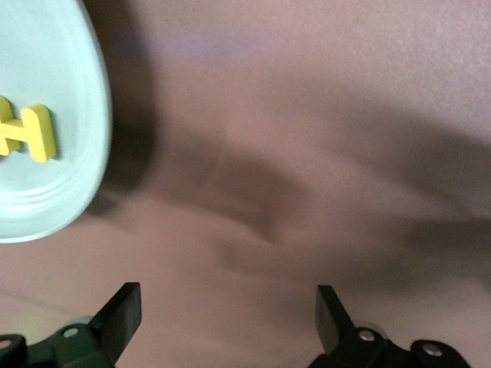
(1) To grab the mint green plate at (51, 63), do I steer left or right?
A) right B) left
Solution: B
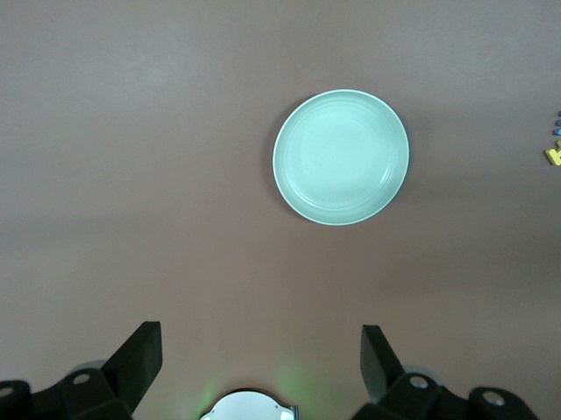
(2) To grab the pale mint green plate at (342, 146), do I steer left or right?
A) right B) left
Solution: A
